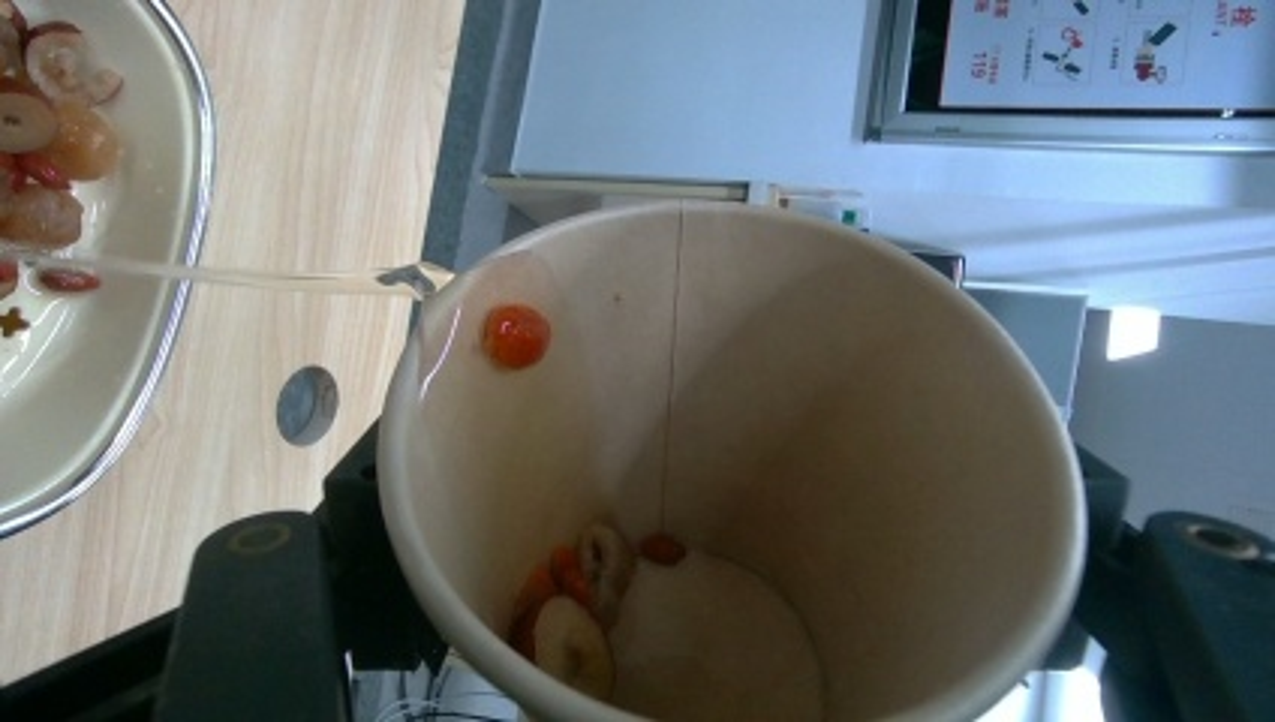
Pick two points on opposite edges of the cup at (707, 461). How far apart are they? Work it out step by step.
Physical size ≈ 7.4 cm
Opposite edges: (380, 461), (1075, 461)
Size in the image = 1075 - 380 = 695 px
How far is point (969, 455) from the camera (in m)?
0.083
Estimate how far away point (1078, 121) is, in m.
1.276
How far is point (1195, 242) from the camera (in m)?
1.384
